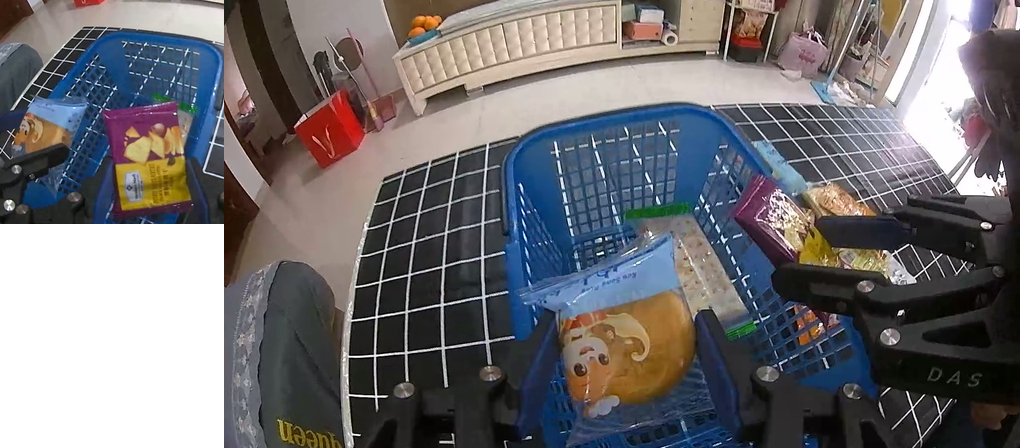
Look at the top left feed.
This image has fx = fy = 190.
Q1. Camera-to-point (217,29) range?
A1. approx. 99.5 cm

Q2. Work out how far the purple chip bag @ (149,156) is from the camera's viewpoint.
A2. approx. 11.5 cm

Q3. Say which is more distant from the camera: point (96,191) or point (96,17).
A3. point (96,17)

